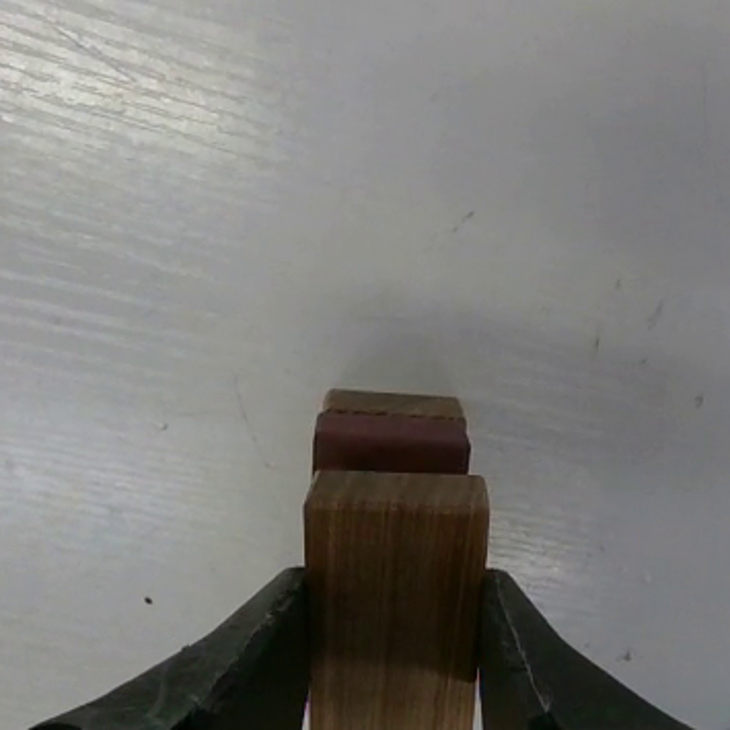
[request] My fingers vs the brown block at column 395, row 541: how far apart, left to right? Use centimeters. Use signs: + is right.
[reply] 0.1
